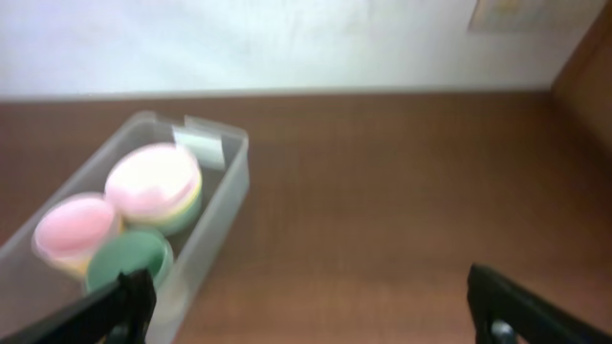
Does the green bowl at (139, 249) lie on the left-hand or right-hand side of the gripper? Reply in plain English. The green bowl at (139, 249)? left.
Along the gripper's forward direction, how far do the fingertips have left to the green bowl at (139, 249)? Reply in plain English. Still 177 millimetres.
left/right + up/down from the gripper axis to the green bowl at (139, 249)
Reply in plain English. It's 167 millimetres to the left and 131 millimetres down in the gripper's frame.
